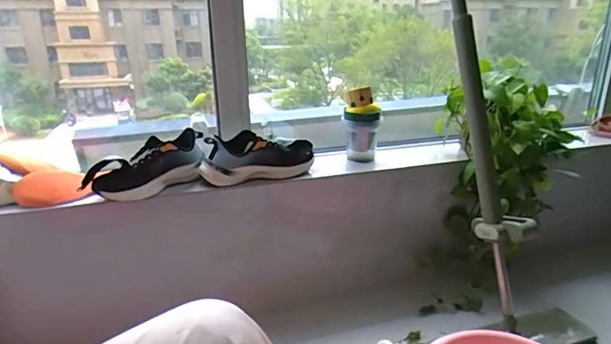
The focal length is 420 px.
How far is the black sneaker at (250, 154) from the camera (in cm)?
101.7
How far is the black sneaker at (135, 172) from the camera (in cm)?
94.4
